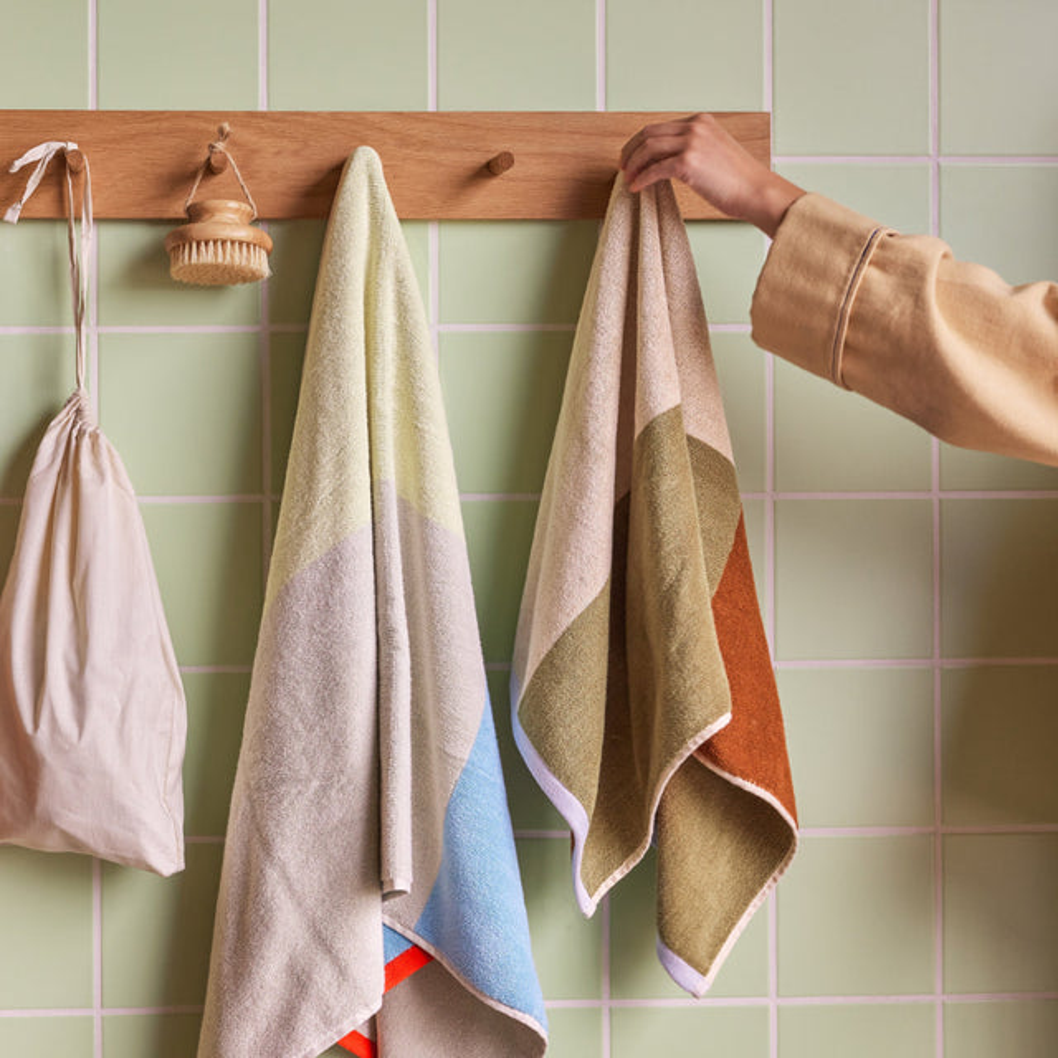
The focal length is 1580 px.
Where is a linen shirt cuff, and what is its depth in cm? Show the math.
Pixel: (812, 283)
Edges: (794, 362), (834, 202)
Apparent size = √((834 − 794)² + (362 − 202)²) = 165 px
Physical size ≈ 12.5 cm
Distance = focal length × physical size / apparent size = 1580 × 12.5 / 165 = 119.7 cm
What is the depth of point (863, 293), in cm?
117.4
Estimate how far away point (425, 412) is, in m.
1.239
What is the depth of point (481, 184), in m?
1.292
